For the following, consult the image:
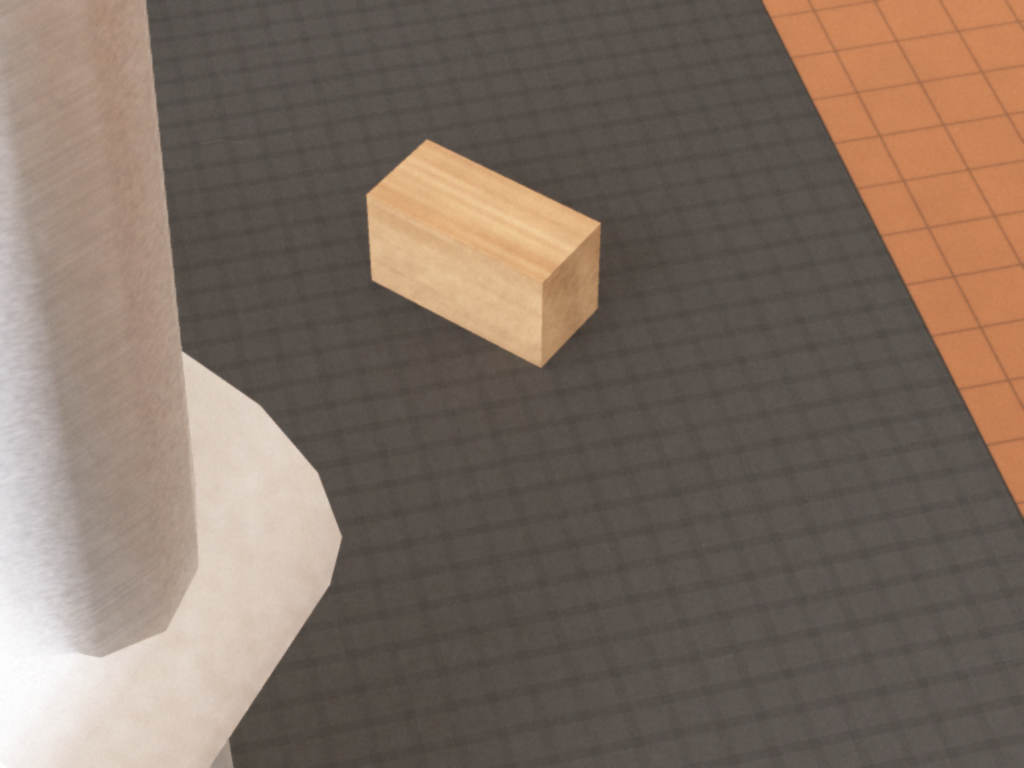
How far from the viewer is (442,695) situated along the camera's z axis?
0.575 metres

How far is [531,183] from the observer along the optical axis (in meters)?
0.702

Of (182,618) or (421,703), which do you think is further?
(421,703)

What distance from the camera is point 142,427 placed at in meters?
0.338

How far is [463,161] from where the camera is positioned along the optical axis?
65.8 centimetres

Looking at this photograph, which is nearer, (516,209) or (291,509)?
(291,509)

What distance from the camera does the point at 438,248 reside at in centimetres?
64.4

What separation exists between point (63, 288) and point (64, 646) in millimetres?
79

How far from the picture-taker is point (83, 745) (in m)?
0.361

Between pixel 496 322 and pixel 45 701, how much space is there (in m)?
0.308

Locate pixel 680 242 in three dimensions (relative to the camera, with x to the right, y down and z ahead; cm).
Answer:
(5.1, -4.3, 68.5)

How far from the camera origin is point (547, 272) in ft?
2.060

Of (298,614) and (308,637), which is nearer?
(298,614)

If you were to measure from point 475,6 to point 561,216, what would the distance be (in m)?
0.144

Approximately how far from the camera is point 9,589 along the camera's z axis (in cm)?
34.6

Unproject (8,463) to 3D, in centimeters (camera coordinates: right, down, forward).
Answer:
(-7.2, 1.1, 32.5)
